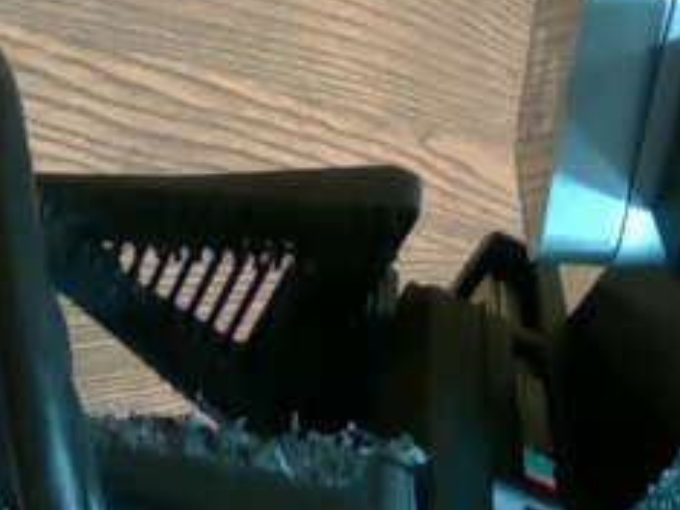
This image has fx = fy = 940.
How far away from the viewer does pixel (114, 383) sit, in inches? 14.5 in.
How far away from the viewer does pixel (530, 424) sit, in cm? 13.6 cm.
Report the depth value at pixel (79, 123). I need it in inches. 14.0 in.
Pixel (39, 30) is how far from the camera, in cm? 34.0 cm.
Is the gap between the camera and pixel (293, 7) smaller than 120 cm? Yes.
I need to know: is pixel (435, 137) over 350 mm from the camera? Yes.
